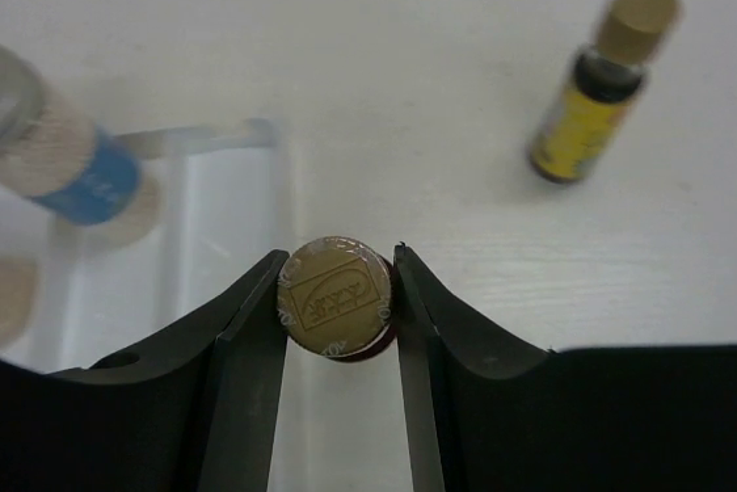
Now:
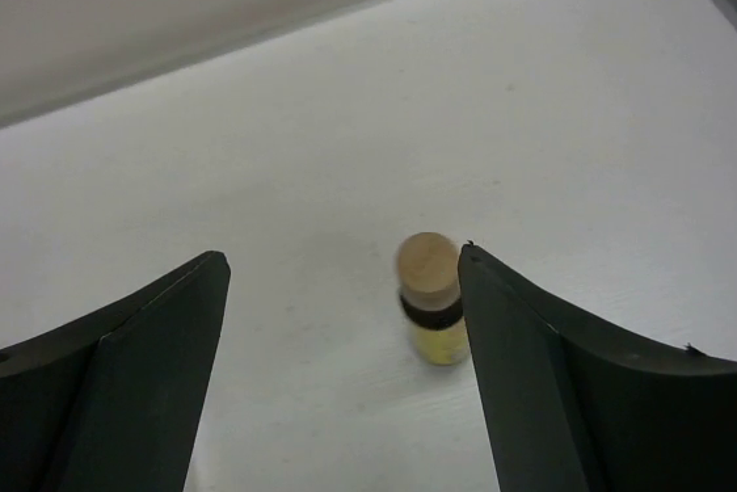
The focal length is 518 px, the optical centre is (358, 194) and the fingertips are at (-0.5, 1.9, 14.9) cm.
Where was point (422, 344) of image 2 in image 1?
[559, 136]
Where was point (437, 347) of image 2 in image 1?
[578, 138]
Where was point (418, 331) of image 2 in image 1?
[571, 109]
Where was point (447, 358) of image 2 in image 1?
[572, 167]
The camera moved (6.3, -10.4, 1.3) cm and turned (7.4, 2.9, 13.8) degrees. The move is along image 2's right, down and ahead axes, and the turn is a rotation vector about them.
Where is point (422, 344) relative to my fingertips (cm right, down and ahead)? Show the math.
Same point in image 1: (559, 136)
Lens distortion: small
Without the rotation = (559, 136) rotated by (-7.4, -2.9, -13.8) degrees = (516, 161)
Disparity in y = 161 - 344 = -183 px
Pixels from centre = 161 - 194 = -33 px
Depth = (focal length * move down - pixels from centre * move ahead) / disparity = (518 * (-10.4) - (-33) * 1.3) / (-183) = (-5387.2 - (-42.9)) / (-183) = -5344.3 / (-183) = 29.2 cm
Right of the camera = (x - centre x) * depth / focal length = (422 - 358) * 29.2 / 518 = 3.6 cm
Down from the camera = (y - centre y) * depth / focal length = (344 - 194) * 29.2 / 518 = 8.5 cm
From the fingertips = (right, down, depth) - fingertips = (3.6, 8.5, 29.2) - (-0.5, 1.9, 14.9) = (4.1, 6.6, 14.3) cm
Between the fingers? no
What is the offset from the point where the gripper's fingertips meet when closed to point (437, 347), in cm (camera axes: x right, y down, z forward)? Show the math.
Same point in image 1: (578, 138)
Lens distortion: small
Without the rotation = (578, 138) rotated by (-7.4, -2.9, -13.8) degrees = (534, 159)
Disparity in y = 159 - 347 = -188 px
Pixels from centre = 159 - 194 = -35 px
Depth = (focal length * move down - pixels from centre * move ahead) / disparity = (518 * (-10.4) - (-35) * 1.3) / (-188) = (-5387.2 - (-45.5)) / (-188) = -5341.7 / (-188) = 28.4 cm
Right of the camera = (x - centre x) * depth / focal length = (437 - 358) * 28.4 / 518 = 4.3 cm
Down from the camera = (y - centre y) * depth / focal length = (347 - 194) * 28.4 / 518 = 8.4 cm
From the fingertips = (right, down, depth) - fingertips = (4.3, 8.4, 28.4) - (-0.5, 1.9, 14.9) = (4.8, 6.5, 13.5) cm
Between the fingers? no
